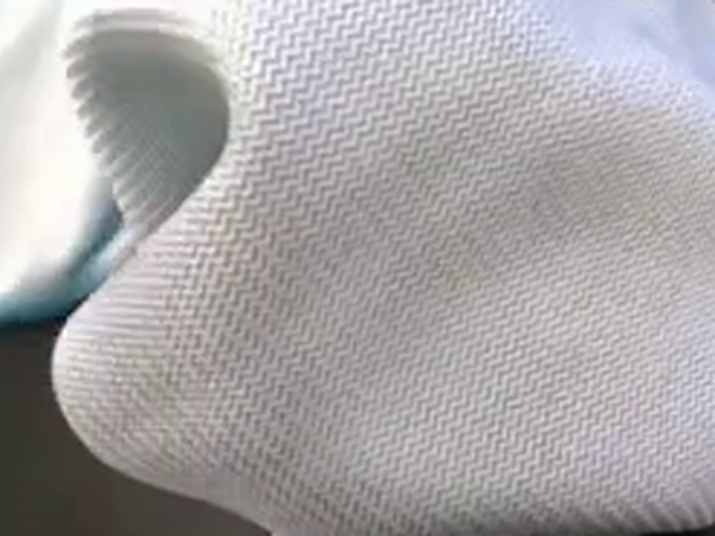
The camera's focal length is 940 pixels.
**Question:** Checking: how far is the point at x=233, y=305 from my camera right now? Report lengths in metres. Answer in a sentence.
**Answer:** I'd estimate 0.080 m.

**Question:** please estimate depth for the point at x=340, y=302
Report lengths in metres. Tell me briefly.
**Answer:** Close to 0.082 m.

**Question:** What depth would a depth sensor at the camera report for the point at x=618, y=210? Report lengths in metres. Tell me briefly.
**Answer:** Roughly 0.085 m from the viewpoint.

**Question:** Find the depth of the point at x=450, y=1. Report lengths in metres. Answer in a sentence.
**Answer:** Its depth is about 0.081 m.

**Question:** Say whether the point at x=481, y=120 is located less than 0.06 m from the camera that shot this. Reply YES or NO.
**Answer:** NO

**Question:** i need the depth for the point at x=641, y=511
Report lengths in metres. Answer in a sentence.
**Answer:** It's roughly 0.080 m from the lens.

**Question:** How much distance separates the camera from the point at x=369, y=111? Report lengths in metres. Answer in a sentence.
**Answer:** It's 0.079 m away.

